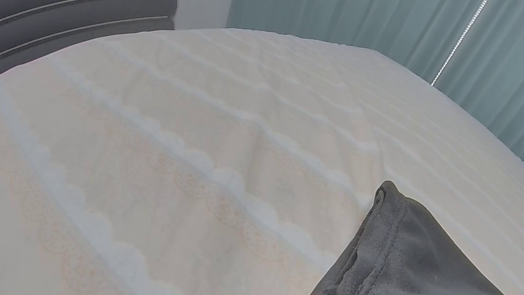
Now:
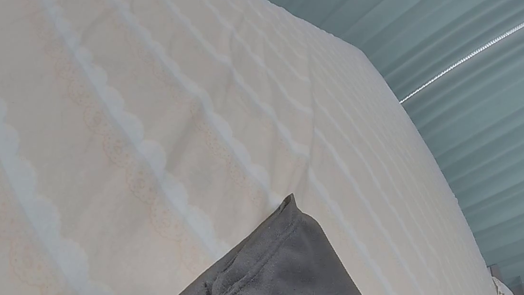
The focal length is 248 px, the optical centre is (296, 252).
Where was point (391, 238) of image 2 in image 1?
[485, 214]
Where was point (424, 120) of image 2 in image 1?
[460, 97]
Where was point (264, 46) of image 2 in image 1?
[292, 68]
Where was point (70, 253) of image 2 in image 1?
out of view
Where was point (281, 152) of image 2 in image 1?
[351, 153]
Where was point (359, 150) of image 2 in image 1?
[419, 136]
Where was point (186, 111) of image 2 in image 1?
[247, 136]
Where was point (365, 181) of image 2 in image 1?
[438, 164]
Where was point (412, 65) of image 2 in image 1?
[428, 45]
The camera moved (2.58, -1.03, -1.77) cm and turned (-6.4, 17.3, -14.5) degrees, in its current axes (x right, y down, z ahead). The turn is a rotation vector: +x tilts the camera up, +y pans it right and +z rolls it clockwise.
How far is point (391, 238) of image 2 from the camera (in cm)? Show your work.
Same point in image 1: (485, 214)
Lens distortion: too large to triangulate
Depth ≈ 35.9 cm
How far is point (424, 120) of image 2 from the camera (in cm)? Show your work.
Same point in image 1: (460, 97)
Lens distortion: too large to triangulate
Depth ≈ 131.7 cm
